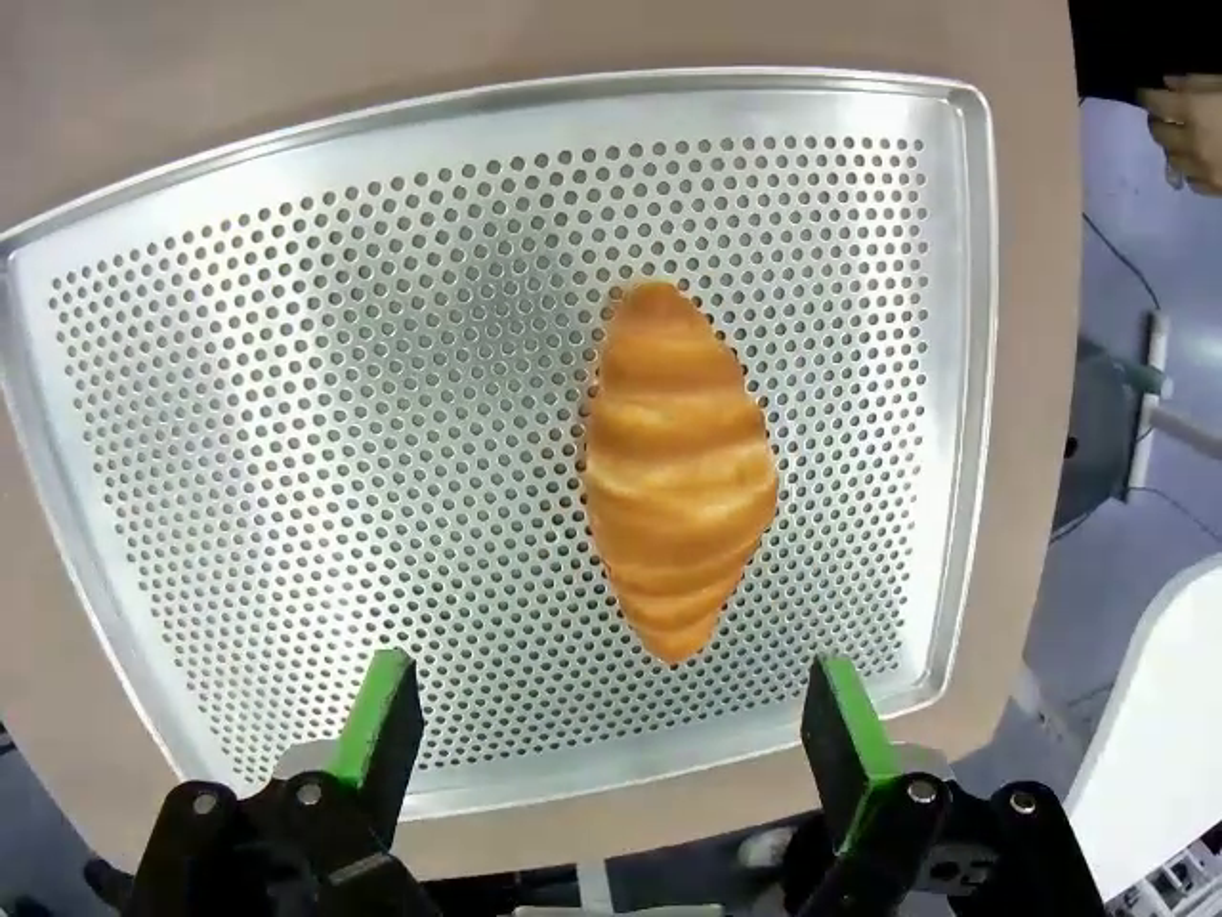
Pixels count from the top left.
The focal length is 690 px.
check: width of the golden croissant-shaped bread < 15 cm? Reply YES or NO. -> YES
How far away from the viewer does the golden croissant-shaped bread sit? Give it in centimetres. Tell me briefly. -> About 22.0 cm.
